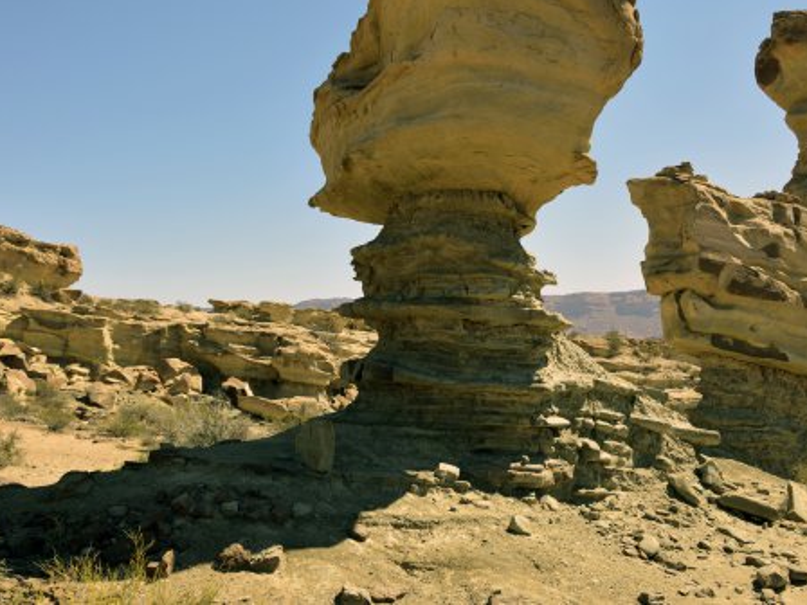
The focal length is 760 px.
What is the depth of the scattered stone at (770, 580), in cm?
571.1
